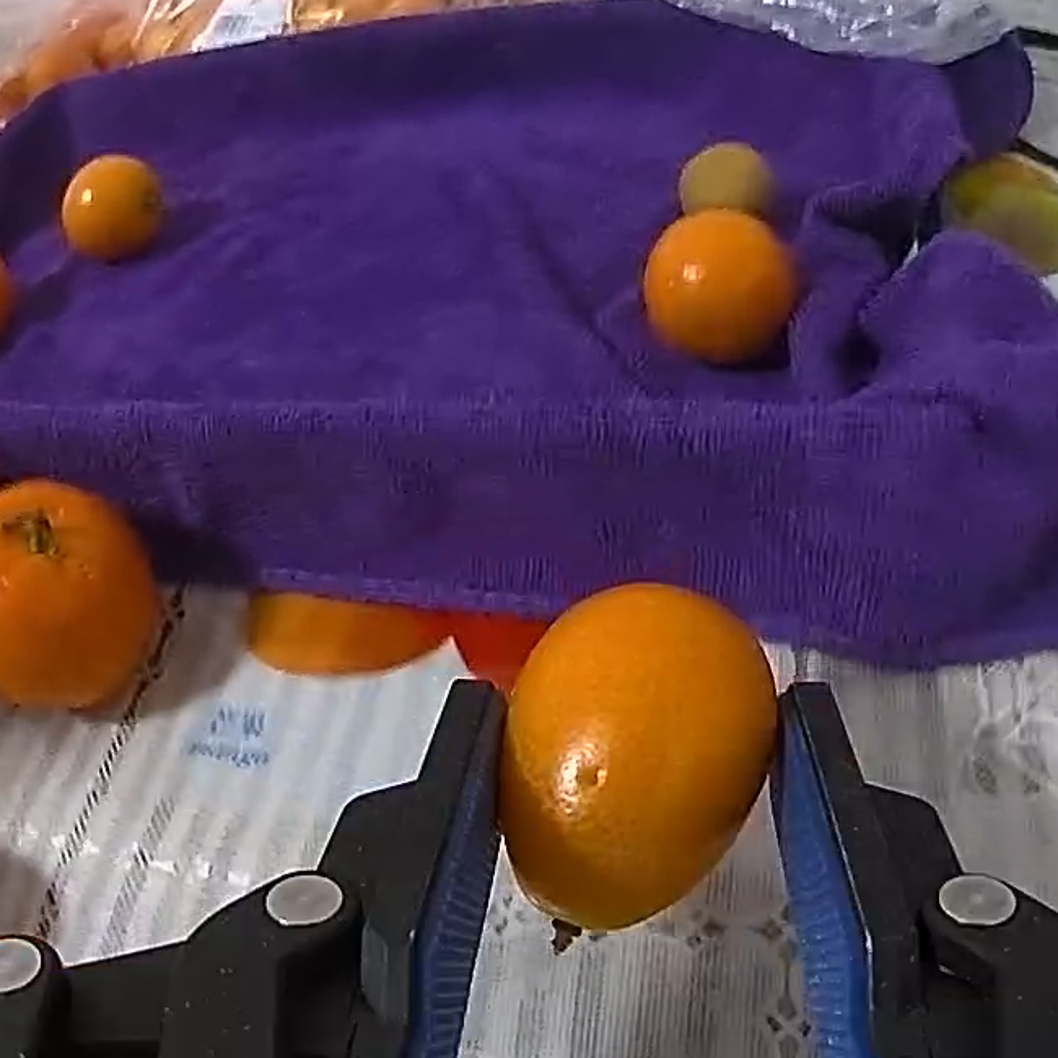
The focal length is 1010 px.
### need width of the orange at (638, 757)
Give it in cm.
2.9 cm

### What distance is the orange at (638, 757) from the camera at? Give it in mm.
101 mm

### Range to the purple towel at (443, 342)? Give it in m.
0.230 m

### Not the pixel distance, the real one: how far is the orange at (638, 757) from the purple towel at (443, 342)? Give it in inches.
5.8 in

